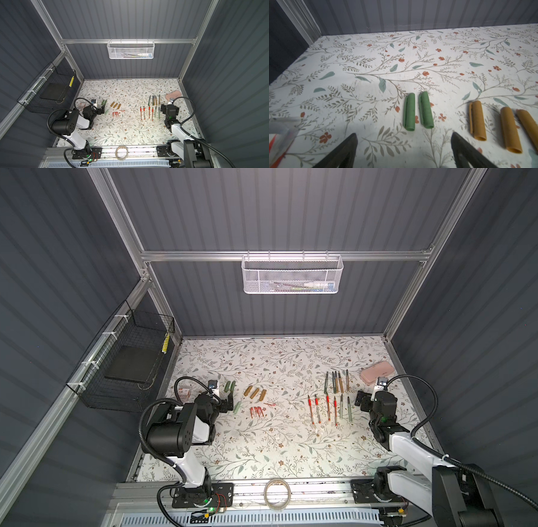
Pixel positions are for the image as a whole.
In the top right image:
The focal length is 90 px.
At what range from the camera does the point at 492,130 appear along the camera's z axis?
0.444ft

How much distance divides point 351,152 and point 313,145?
87 mm

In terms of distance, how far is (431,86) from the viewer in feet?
0.61

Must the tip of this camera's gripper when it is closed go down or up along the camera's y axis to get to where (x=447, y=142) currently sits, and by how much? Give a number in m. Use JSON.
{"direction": "down", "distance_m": 0.024}

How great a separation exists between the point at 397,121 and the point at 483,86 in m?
0.18

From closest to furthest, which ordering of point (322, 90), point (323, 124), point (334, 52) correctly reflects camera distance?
point (323, 124)
point (322, 90)
point (334, 52)

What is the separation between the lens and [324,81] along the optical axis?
0.659ft

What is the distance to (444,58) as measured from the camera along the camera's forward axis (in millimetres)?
250

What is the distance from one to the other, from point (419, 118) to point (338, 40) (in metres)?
0.35

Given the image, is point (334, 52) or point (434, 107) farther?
point (334, 52)

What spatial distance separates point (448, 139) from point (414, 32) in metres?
0.34

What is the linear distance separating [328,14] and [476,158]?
0.53 metres

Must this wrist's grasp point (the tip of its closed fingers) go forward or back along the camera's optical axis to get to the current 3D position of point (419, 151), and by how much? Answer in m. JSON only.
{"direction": "forward", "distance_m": 0.025}

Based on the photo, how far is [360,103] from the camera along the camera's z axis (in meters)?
0.17

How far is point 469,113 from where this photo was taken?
5.81 inches

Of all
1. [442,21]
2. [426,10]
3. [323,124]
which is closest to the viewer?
[323,124]

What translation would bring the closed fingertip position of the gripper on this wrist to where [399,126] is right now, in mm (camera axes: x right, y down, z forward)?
(-5, 9, 45)

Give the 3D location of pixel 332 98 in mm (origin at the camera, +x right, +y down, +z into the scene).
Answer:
(-131, 25, 174)

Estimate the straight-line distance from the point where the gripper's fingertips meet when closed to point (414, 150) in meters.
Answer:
0.04

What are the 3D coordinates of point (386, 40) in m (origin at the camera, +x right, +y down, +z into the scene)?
(-0.058, -0.137, 0.317)

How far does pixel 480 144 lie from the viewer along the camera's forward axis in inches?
4.87

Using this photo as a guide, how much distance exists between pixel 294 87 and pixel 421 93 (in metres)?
0.26

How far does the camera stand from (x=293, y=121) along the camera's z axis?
148 mm

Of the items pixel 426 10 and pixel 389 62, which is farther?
pixel 426 10

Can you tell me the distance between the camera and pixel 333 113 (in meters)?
0.16

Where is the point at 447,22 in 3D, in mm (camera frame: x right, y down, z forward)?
(193, -251, 409)

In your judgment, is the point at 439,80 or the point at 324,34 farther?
the point at 324,34
